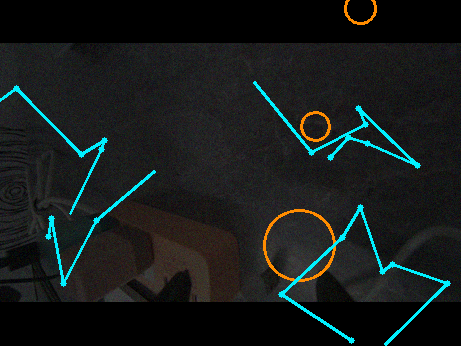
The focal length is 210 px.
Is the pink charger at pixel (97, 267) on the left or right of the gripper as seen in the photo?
left

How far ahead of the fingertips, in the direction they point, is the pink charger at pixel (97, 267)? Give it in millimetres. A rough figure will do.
roughly 25 millimetres

